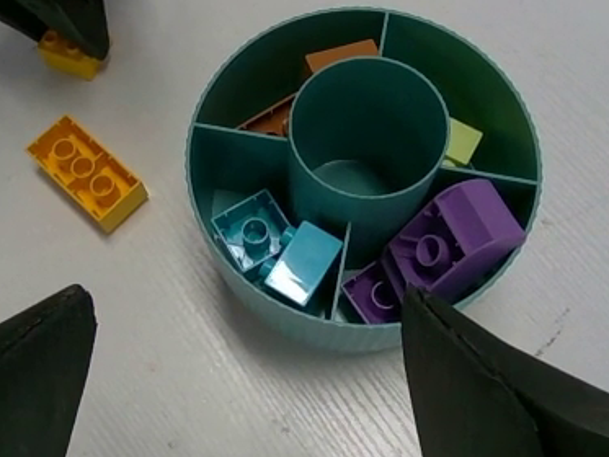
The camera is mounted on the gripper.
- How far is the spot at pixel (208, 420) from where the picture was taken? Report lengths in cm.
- Approx. 32.3 centimeters
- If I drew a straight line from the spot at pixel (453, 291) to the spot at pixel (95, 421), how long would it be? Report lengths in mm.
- Approx. 191 millimeters
